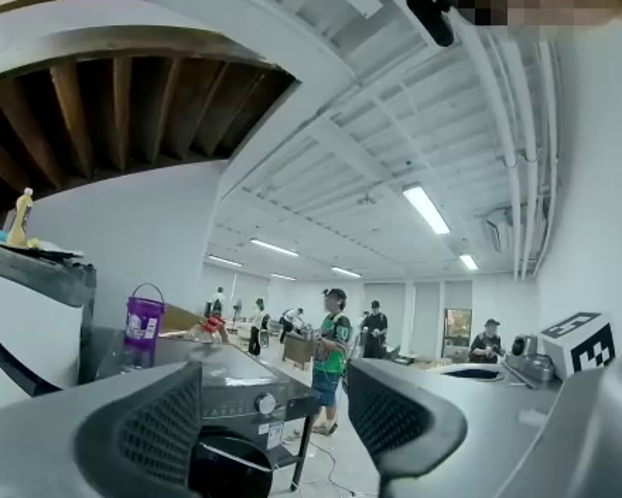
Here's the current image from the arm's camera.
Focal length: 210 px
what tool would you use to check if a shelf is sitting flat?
a spirit level
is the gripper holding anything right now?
no, there's nothing between its open jaws.
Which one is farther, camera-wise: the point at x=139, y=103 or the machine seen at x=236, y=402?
The point at x=139, y=103.
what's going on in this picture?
a wide view from a gripper shows a bright white room with several people standing around, a purple bucket sitting on a dark machine, and wooden slats overhead on the left.
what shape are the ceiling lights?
long, thin rectangles
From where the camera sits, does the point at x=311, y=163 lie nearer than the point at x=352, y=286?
Yes.
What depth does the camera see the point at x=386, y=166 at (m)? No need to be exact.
Around 2.2 m.
